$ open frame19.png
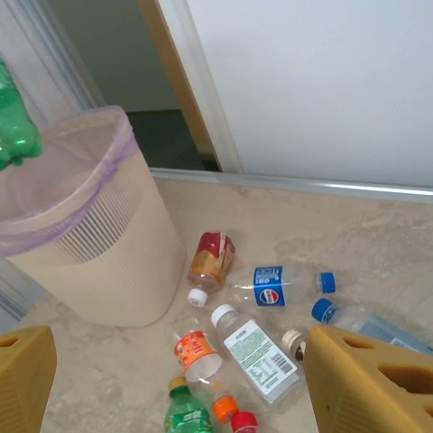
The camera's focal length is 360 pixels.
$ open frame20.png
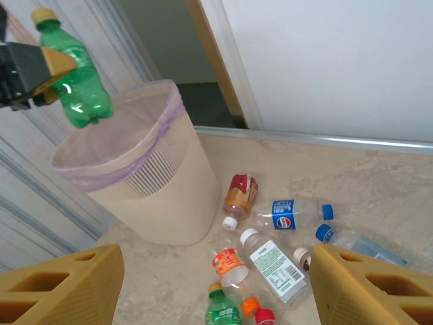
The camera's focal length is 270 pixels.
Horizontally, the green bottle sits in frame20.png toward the left.
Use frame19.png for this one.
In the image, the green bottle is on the left.
